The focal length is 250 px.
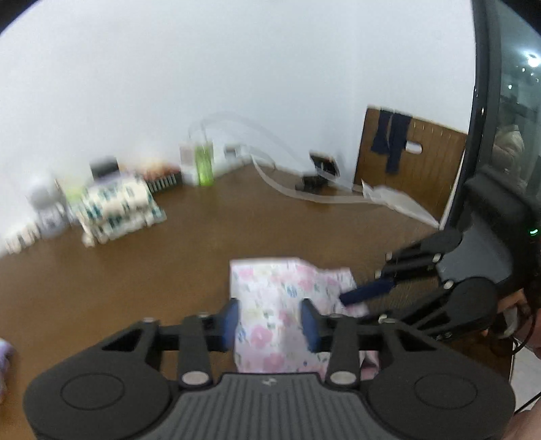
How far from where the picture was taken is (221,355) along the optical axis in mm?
194

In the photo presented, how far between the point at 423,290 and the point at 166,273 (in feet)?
0.966

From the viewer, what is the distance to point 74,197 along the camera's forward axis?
1.149ft

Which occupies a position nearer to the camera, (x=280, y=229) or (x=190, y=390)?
(x=190, y=390)

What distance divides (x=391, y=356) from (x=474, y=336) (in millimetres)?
210

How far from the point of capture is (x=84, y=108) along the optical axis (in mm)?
394

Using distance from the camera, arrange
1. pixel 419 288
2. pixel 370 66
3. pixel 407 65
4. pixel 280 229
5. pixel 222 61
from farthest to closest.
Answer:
pixel 370 66 → pixel 407 65 → pixel 222 61 → pixel 280 229 → pixel 419 288

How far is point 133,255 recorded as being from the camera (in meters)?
0.311

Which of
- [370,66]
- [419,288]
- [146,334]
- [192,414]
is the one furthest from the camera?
[370,66]

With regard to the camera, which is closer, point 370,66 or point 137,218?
point 137,218

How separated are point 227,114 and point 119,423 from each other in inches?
31.21

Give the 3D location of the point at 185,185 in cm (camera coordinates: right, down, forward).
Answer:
(-17.4, -12.2, 48.8)

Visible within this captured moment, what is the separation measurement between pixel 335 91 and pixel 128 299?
3.856 ft

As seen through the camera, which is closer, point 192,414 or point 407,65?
point 192,414

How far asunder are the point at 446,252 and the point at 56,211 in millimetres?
655

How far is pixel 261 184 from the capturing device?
1.521 feet

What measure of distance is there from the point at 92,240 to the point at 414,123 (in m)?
0.941

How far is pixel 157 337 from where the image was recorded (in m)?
0.083

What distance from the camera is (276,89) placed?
0.771m

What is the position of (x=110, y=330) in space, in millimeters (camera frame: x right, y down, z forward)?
(-164, 89, 211)

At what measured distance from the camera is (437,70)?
0.695 meters

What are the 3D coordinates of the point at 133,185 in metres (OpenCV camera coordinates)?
(-0.225, -0.096, 0.363)

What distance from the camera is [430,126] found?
0.641 metres
